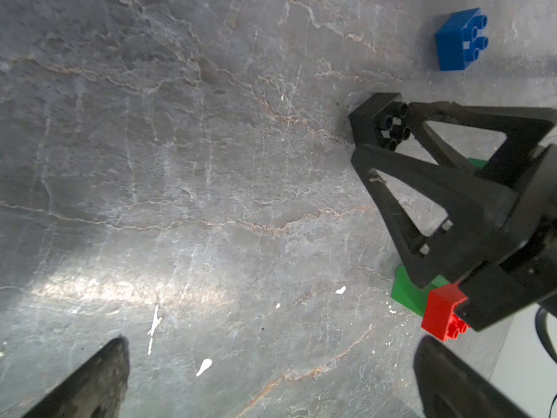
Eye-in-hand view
> Should the hand be moved left or right to match up with the blue brick? Format: JSON
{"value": "right"}
> How far ahead of the fingertips, along the gripper's axis, is the blue brick? Answer in centimeters. No need to be exact. Format: JSON
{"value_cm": 18}
> To center the gripper's aim on the blue brick, which vertical direction in the camera picture? Format: JSON
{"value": "up"}
